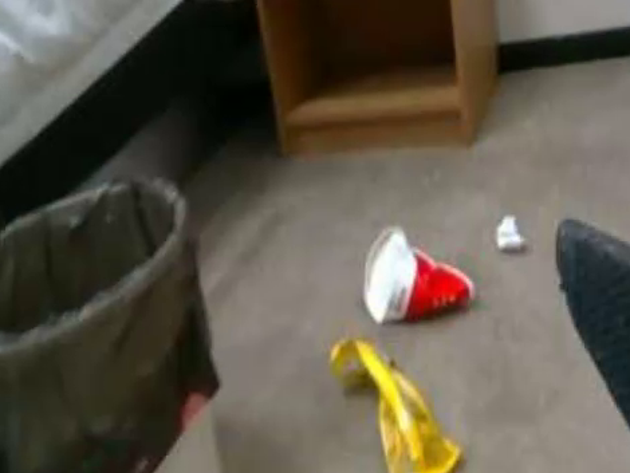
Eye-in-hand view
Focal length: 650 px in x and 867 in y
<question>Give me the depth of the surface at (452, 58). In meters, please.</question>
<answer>1.384 m</answer>
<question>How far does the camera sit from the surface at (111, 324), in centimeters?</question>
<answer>49.5 cm</answer>
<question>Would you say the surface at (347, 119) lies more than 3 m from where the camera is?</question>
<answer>no</answer>
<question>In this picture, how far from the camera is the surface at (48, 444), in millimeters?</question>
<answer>500 mm</answer>
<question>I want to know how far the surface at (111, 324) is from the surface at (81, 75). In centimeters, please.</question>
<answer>49.4 cm</answer>
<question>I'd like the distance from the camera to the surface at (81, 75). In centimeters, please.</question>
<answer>90.0 cm</answer>
